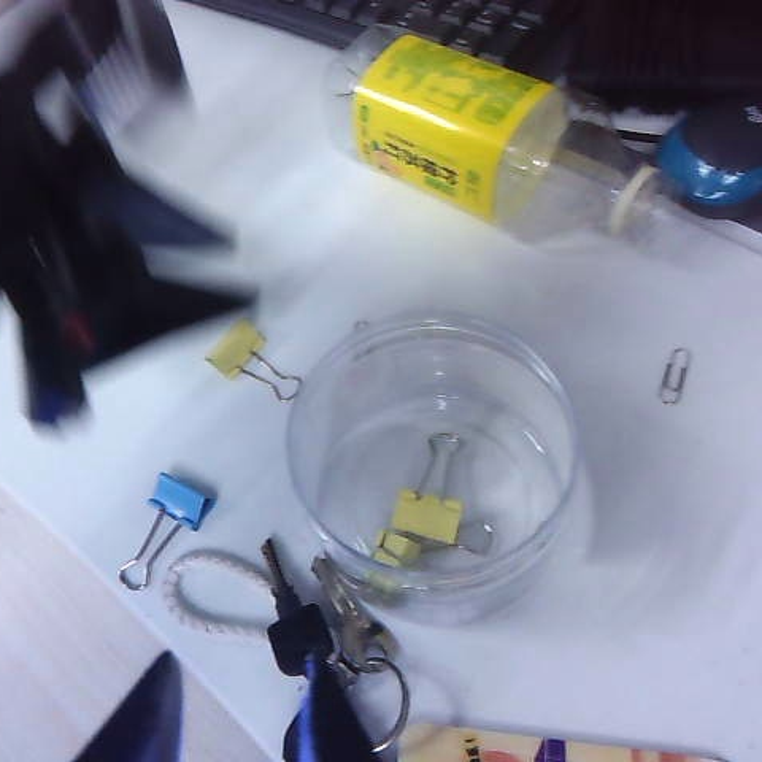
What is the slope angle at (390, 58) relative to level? approximately 3 deg
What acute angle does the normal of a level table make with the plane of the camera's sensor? approximately 60 deg
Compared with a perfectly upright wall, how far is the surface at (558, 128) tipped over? approximately 57 deg
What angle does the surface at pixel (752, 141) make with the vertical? approximately 76 deg
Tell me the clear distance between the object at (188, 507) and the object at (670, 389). approximately 8 inches
